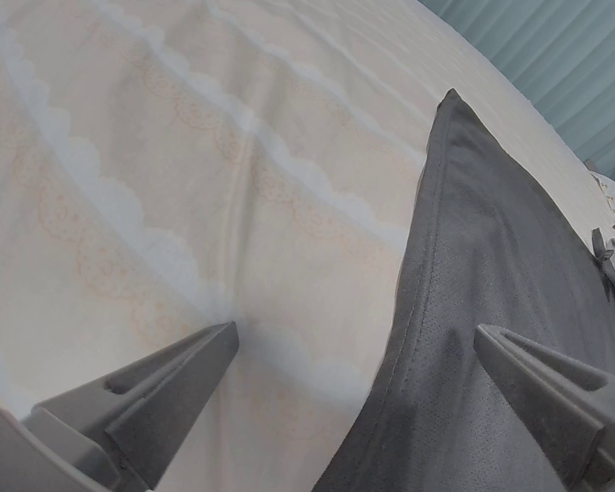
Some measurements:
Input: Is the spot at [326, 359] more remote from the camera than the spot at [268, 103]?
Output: no
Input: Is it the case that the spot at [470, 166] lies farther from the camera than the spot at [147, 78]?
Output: yes
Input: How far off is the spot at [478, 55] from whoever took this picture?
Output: roughly 25.7 inches
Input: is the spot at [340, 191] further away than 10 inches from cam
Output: no
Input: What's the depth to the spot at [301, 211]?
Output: roughly 4.7 inches
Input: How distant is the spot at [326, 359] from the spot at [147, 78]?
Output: roughly 6.5 inches
